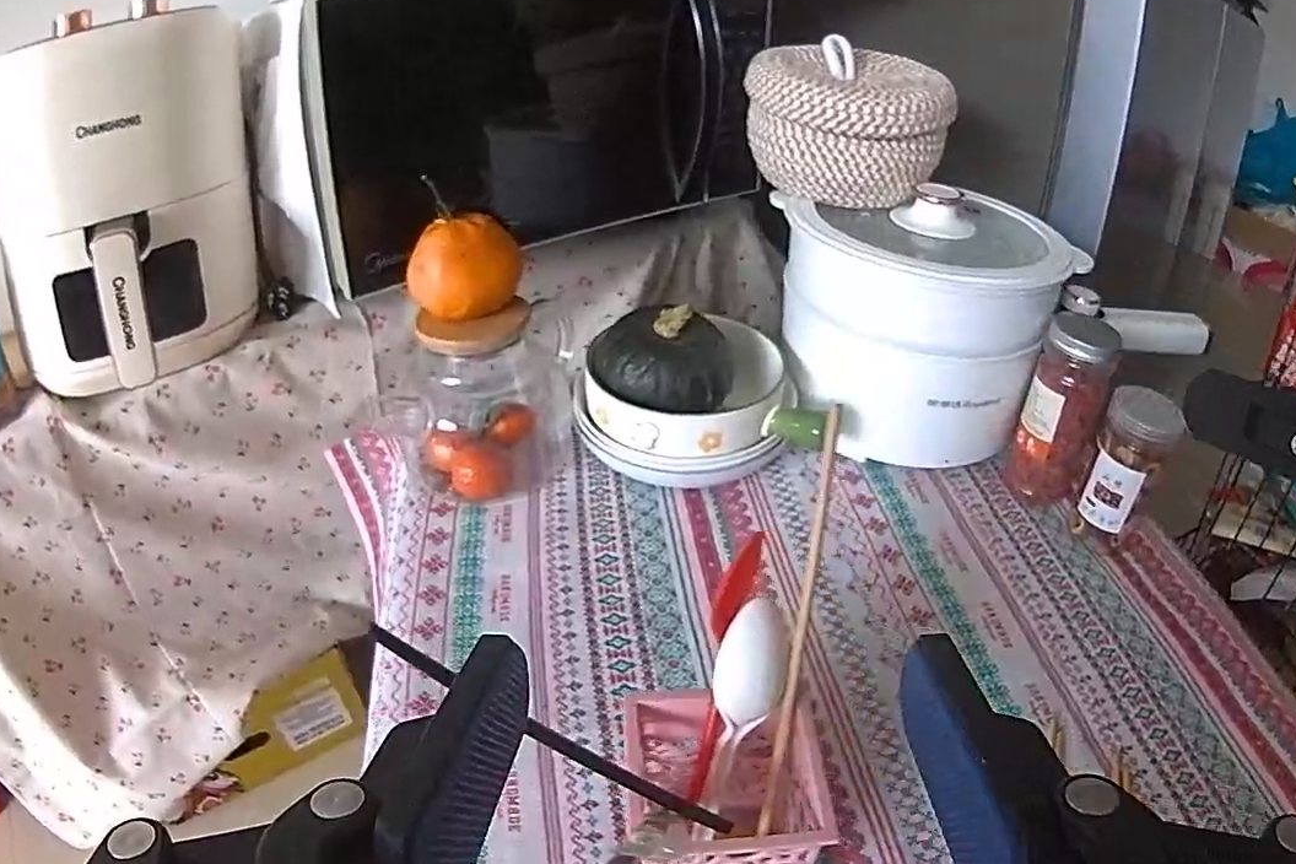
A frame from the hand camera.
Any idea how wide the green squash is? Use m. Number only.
0.11

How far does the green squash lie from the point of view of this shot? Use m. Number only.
0.54

